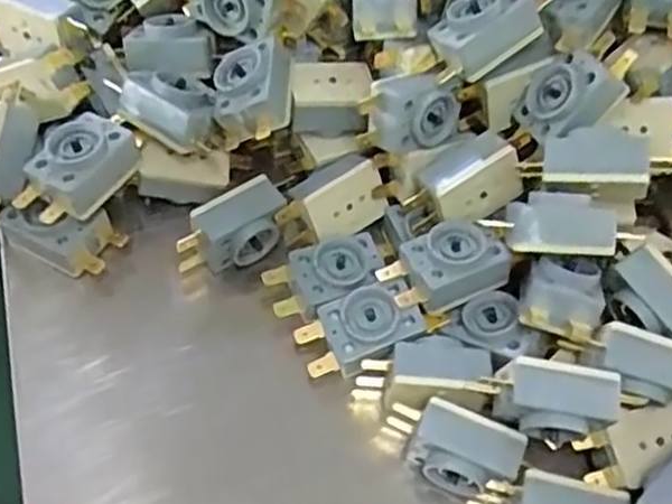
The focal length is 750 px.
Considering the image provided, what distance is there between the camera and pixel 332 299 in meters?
0.293

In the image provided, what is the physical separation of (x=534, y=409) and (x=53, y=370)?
0.587 ft

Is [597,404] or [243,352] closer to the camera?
[597,404]

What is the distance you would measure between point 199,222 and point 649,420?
18.4 centimetres

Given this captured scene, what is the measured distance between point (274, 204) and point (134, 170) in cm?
5.8

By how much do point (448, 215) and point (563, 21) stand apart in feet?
0.287

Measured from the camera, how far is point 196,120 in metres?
0.297

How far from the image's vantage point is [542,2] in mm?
299

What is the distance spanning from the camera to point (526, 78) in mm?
305

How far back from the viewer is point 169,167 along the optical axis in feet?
1.028

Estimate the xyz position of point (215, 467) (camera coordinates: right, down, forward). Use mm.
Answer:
(-43, 78, 271)

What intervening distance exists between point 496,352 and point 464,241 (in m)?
0.043

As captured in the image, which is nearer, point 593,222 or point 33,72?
point 593,222

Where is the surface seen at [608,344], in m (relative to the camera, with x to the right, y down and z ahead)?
(0.095, 0.032, 0.260)

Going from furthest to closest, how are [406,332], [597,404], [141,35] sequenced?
[141,35]
[406,332]
[597,404]

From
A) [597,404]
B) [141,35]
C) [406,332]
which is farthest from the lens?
[141,35]

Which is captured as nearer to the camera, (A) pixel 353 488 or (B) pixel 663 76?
(A) pixel 353 488

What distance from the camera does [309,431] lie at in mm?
284

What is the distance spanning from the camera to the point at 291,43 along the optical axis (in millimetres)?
328

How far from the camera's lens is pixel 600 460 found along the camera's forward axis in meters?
0.274

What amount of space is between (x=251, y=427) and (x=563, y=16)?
198 millimetres

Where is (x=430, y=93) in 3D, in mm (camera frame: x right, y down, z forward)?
(37, -62, 291)

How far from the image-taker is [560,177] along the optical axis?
10.83 inches
